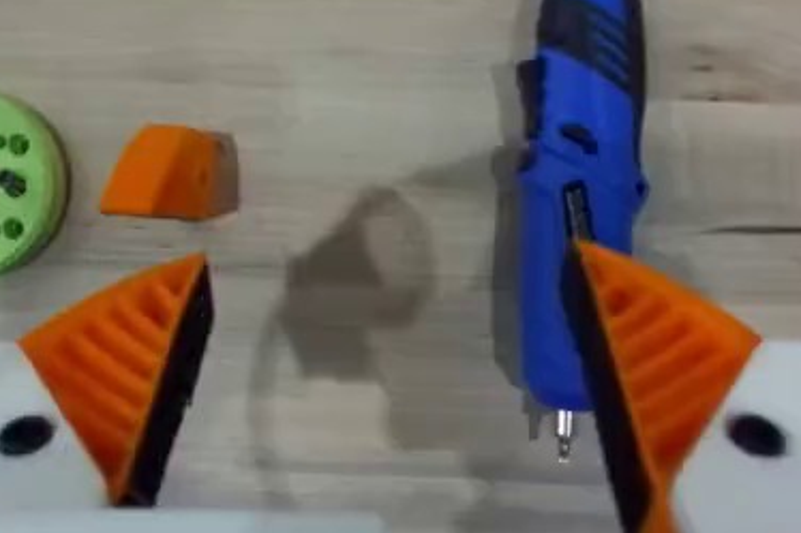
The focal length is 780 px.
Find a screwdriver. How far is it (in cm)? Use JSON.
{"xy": [577, 155], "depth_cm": 32.7}
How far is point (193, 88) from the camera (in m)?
0.374
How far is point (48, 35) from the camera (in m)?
0.377
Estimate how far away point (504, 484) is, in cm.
36.7
